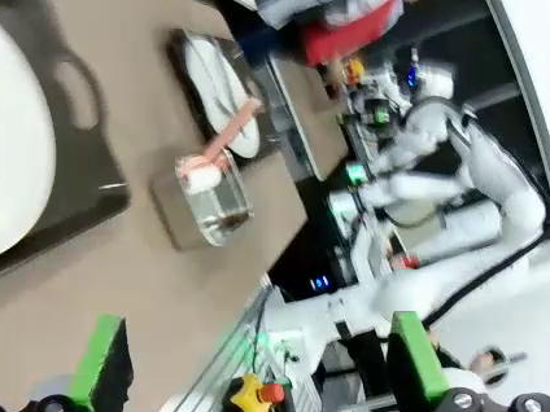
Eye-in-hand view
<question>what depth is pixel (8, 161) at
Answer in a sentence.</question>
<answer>Relative to the camera, pixel (8, 161) sits at a depth of 37.1 cm.</answer>
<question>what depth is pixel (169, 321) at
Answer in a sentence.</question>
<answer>Relative to the camera, pixel (169, 321) sits at a depth of 54.3 cm.</answer>
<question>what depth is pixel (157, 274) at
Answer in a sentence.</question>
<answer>Relative to the camera, pixel (157, 274) sits at a depth of 55.8 cm.</answer>
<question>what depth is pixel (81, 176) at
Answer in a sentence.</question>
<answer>Relative to the camera, pixel (81, 176) sits at a depth of 47.3 cm.</answer>
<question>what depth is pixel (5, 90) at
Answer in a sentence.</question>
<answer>Relative to the camera, pixel (5, 90) sits at a depth of 38.4 cm.</answer>
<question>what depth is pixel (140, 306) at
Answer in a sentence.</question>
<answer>Relative to the camera, pixel (140, 306) sits at a depth of 50.5 cm.</answer>
